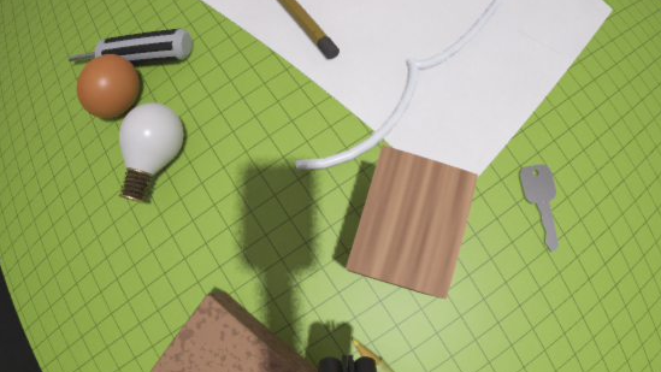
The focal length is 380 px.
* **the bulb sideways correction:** Left 0.104 metres
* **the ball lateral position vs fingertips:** Left 0.138 metres
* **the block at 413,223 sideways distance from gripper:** Right 0.026 metres
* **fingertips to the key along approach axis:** 0.087 metres
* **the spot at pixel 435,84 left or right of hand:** Right
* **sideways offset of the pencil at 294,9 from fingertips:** Left 0.027 metres
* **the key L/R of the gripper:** Right
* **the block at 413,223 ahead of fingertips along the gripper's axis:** 0.036 metres
